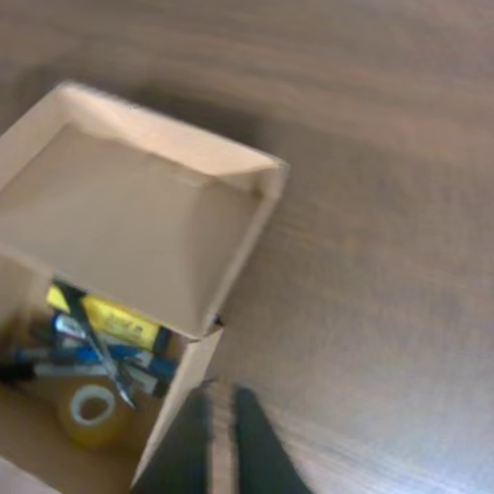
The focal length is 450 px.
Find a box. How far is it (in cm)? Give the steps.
Pixel: (110, 199)
Endpoints: (2, 455), (147, 110)
Span in pixels = sqrt((147 - 2)^2 + (455 - 110)^2) = 374 px
True span: about 27.5 cm
Distance from the camera = focal length * true span / span in pixels = 450 * 27.5 / 374 = 33.1 cm
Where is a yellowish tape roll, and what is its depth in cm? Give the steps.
Pixel: (92, 410)
Endpoints: (73, 393), (114, 439)
Span in pixels = sqrt((114 - 73)^2 + (439 - 393)^2) = 62 px
True span: about 5.3 cm
Distance from the camera = focal length * true span / span in pixels = 450 * 5.3 / 62 = 38.5 cm
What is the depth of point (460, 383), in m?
0.348
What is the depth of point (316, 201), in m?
0.379
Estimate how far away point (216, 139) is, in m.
0.334
